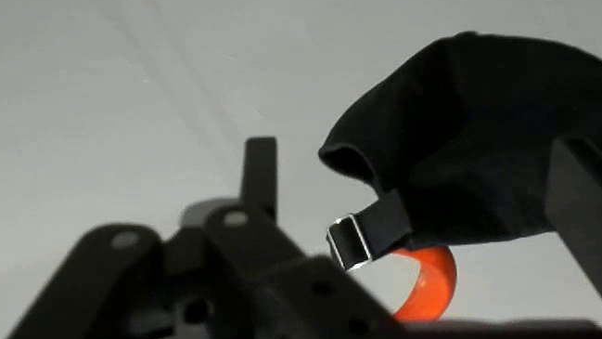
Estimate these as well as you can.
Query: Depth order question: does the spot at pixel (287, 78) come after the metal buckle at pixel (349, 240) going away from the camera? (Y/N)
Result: Y
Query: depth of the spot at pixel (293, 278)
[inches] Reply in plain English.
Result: The depth of the spot at pixel (293, 278) is 3.9 inches.
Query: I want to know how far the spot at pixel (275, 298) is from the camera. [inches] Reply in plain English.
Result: From the viewpoint of this photo, the spot at pixel (275, 298) is 3.7 inches away.
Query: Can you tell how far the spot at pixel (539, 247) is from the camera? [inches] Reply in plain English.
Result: The range from the camera to the spot at pixel (539, 247) is 28.6 inches.
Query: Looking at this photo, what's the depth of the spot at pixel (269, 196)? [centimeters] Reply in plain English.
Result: The camera is separated from the spot at pixel (269, 196) by 13.6 centimeters.
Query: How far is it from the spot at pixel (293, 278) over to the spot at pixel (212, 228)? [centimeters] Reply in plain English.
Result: Between the spot at pixel (293, 278) and the spot at pixel (212, 228), the distance is 2.6 centimeters.
